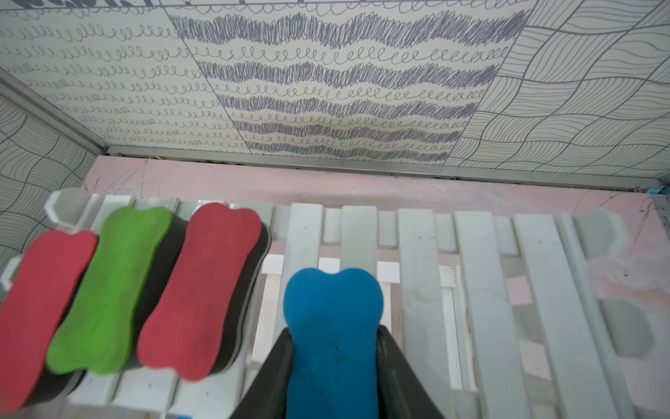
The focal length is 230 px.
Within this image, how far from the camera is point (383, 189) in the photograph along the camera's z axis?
0.45 meters

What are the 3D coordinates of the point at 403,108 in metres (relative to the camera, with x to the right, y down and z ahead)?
(0.113, -0.140, 0.365)

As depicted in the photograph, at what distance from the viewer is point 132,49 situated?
33.9cm

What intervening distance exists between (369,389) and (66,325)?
131 mm

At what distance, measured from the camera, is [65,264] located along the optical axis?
0.12m

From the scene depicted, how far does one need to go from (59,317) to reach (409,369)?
15.0cm

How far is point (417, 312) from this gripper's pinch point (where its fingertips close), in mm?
44

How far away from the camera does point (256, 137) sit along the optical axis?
1.566 ft

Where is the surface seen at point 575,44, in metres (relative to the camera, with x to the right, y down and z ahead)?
(0.271, -0.166, 0.259)

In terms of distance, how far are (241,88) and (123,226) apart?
314 millimetres

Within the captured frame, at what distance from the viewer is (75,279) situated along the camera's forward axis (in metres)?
0.11

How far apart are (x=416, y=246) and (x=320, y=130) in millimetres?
347

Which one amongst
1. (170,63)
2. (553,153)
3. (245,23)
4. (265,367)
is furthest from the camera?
(553,153)

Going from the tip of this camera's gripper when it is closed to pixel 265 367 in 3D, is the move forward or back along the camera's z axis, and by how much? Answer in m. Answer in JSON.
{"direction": "back", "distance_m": 0.023}

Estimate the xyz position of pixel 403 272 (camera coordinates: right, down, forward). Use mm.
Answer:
(37, 32, 121)

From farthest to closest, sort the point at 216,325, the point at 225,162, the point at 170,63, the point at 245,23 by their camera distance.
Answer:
1. the point at 225,162
2. the point at 170,63
3. the point at 245,23
4. the point at 216,325

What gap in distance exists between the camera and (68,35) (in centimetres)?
33.2

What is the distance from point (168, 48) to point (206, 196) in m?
0.24

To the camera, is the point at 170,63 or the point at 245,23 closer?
the point at 245,23

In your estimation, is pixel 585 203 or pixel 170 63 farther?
pixel 585 203

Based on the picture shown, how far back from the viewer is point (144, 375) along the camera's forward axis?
111mm

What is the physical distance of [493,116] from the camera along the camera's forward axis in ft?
1.17

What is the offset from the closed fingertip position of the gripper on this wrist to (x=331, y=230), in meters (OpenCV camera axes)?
(0.000, -0.037, 0.040)

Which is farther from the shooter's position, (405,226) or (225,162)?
(225,162)

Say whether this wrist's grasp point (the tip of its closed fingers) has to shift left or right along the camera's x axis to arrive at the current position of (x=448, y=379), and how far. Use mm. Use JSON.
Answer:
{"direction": "right", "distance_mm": 50}

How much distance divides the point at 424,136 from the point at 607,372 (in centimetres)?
36.3

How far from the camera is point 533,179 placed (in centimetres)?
44.8
